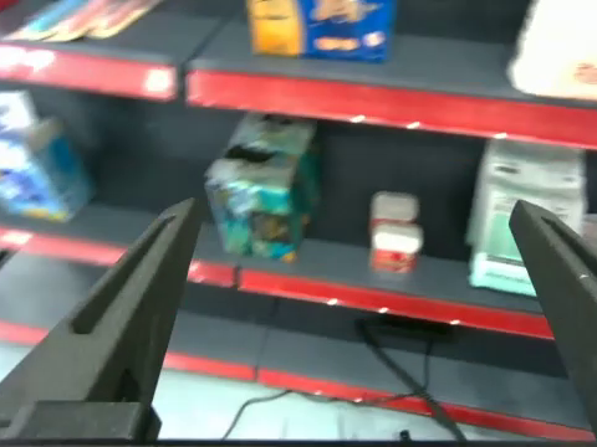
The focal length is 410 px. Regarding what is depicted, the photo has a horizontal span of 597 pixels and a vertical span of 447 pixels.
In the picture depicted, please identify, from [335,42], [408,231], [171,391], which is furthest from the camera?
[171,391]

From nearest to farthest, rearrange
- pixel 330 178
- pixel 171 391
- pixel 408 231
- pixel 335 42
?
pixel 335 42 → pixel 408 231 → pixel 330 178 → pixel 171 391

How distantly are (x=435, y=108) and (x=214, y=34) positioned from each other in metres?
0.299

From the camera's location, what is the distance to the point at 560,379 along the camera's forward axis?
3.193 feet

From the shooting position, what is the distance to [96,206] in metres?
0.878

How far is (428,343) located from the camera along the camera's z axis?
103.1cm

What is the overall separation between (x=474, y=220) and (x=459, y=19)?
361mm

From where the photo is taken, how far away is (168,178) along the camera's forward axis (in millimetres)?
929

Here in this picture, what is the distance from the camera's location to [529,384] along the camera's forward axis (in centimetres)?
97.1

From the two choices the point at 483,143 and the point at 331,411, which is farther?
the point at 331,411

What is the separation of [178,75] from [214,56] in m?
0.048

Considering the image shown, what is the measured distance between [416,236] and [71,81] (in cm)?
56.0

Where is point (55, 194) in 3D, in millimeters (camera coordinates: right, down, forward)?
(-459, -55, 801)

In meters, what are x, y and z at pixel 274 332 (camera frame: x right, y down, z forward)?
(-0.062, 0.280, 1.051)

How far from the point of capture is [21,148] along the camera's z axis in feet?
2.383

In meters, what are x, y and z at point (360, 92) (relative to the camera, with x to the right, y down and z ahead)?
(0.068, -0.145, 0.451)

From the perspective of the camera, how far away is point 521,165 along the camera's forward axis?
0.726 m

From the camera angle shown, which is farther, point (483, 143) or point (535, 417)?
point (535, 417)

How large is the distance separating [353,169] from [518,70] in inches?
17.60

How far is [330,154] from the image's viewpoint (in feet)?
2.802

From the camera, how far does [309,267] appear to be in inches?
29.95

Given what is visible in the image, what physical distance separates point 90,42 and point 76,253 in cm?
45.6

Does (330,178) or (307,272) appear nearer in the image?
(307,272)
